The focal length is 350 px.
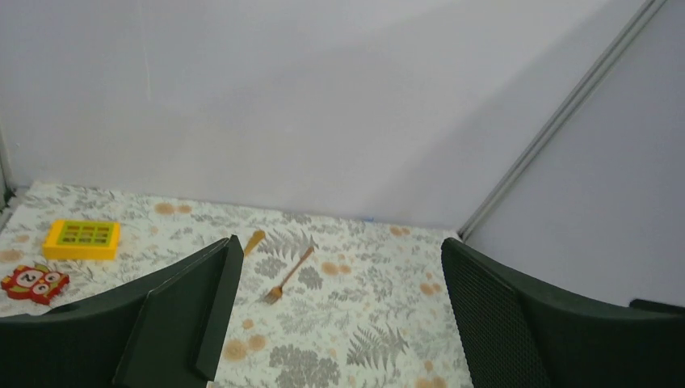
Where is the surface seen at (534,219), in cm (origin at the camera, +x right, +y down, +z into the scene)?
(53.6, 6.1, 97.2)

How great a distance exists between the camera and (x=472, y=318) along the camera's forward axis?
0.11 meters

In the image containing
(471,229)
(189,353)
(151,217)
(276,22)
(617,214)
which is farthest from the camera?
(471,229)

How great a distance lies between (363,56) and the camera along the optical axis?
0.68 metres

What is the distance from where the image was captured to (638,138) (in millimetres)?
777

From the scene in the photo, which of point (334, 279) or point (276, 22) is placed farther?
point (334, 279)

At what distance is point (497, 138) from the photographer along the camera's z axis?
0.94 metres

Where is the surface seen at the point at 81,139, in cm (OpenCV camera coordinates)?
(-49.2, -10.9, 64.3)

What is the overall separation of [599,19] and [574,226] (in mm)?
484

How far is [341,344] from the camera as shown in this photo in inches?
26.23

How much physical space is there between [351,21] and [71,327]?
26.39 inches

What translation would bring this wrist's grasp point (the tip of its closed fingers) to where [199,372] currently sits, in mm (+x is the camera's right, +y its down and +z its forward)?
(-43, 35, -43)

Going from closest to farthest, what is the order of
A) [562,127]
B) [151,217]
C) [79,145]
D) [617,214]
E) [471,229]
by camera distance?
[79,145], [151,217], [617,214], [562,127], [471,229]

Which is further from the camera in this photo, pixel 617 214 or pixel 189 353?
pixel 617 214

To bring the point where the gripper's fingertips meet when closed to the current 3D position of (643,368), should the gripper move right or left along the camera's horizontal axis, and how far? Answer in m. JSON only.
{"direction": "right", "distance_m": 0.048}

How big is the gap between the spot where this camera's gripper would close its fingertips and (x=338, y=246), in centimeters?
73.6

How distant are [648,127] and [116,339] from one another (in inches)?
40.08

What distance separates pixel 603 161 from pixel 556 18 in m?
0.36

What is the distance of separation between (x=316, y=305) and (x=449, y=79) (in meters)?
0.57

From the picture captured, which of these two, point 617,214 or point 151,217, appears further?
point 617,214

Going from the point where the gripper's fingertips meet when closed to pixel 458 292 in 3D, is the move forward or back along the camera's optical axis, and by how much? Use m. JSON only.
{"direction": "back", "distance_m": 0.023}

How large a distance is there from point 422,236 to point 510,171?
32.3cm

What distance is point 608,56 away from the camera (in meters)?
0.83

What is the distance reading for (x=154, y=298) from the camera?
0.273 ft

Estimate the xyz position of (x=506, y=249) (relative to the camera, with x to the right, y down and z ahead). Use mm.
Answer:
(489, 154, 1038)

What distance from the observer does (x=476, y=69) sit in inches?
30.26

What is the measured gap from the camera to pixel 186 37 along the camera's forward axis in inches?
22.61
